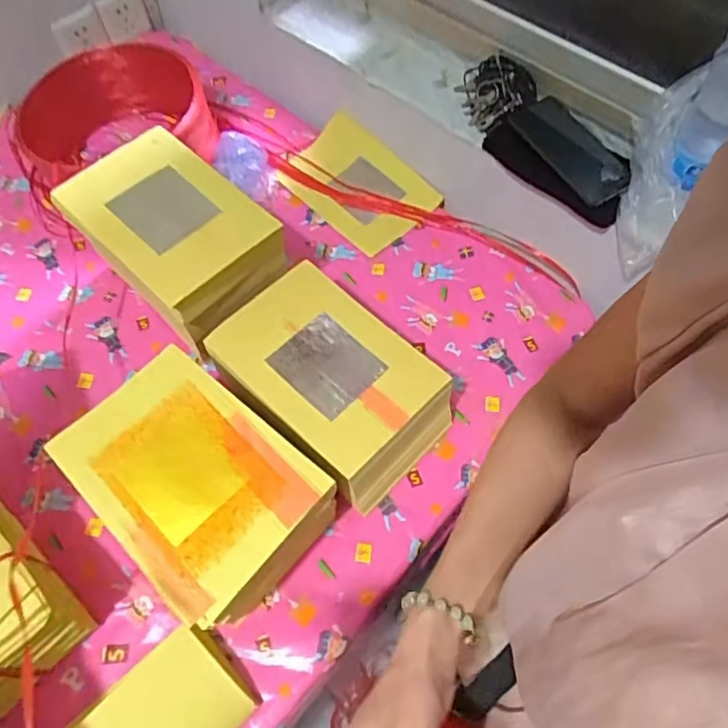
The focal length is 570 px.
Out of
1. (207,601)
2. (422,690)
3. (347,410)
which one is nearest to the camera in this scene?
(422,690)

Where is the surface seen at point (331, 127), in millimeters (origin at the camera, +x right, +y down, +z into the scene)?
(-50, -362, 880)

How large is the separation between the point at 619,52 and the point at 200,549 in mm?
933

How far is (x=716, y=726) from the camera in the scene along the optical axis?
0.205 metres

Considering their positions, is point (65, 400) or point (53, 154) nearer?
point (65, 400)

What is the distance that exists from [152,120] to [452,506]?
0.810 m

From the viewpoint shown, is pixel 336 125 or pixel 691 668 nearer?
pixel 691 668

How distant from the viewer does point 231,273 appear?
64.0cm

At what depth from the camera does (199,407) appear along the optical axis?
57.4 centimetres

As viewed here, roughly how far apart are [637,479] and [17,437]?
71.8cm

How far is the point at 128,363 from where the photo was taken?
0.773 m

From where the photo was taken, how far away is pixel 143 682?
562mm

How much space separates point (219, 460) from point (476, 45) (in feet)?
2.229

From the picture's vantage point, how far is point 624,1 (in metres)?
0.843

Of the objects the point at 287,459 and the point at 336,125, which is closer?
the point at 287,459

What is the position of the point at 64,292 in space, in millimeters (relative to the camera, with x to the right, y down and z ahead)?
(-423, -101, 813)

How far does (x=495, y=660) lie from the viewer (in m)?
0.454

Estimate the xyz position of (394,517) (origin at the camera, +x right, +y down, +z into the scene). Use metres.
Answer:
(0.035, 0.177, 0.664)

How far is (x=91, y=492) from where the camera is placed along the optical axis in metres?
0.538

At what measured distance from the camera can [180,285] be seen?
0.678m

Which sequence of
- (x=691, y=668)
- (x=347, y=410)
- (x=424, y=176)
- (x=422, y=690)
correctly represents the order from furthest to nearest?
1. (x=424, y=176)
2. (x=347, y=410)
3. (x=422, y=690)
4. (x=691, y=668)

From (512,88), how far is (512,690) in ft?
2.237

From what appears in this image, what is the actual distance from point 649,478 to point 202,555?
1.292ft
